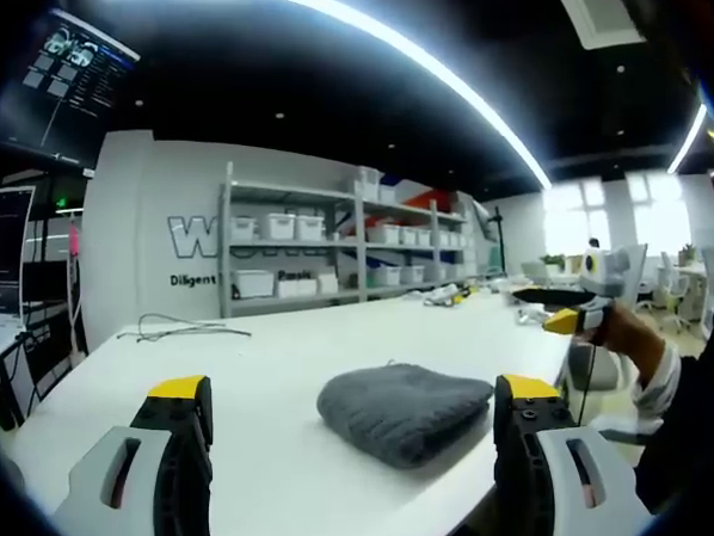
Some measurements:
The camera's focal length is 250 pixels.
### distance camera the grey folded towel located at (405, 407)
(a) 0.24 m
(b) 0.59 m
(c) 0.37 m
a

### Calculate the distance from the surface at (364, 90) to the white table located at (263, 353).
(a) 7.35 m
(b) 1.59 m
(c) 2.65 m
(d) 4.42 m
c

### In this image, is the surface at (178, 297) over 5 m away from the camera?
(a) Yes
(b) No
b

